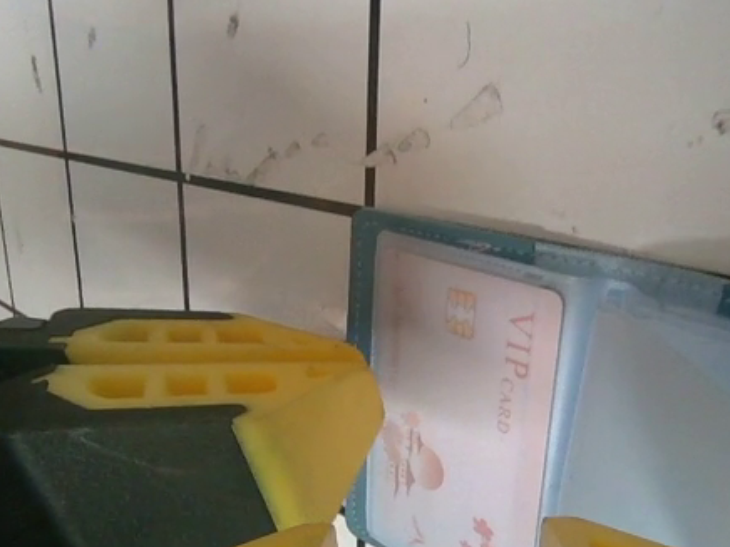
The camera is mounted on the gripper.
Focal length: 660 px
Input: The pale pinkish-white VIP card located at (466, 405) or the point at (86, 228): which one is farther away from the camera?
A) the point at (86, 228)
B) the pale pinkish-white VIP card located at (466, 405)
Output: A
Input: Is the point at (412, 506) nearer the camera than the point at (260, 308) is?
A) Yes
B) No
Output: A
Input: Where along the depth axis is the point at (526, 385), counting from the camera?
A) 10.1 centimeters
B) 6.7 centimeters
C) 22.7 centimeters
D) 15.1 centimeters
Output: D
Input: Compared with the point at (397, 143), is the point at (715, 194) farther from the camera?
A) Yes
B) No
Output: B
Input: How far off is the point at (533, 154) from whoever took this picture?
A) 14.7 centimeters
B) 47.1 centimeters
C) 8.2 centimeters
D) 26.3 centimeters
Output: A
